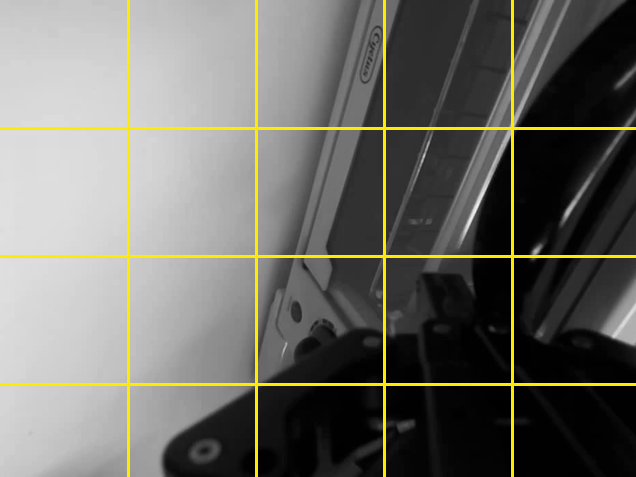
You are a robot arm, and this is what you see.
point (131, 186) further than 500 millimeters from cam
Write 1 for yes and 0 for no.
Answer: 0
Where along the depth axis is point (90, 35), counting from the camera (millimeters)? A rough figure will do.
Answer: 224 millimeters.
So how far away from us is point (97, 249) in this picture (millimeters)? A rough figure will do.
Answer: 281 millimeters.
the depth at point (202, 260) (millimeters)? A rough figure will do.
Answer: 317 millimeters.
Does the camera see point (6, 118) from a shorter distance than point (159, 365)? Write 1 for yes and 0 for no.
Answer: 1
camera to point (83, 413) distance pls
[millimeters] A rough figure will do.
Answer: 342 millimeters.
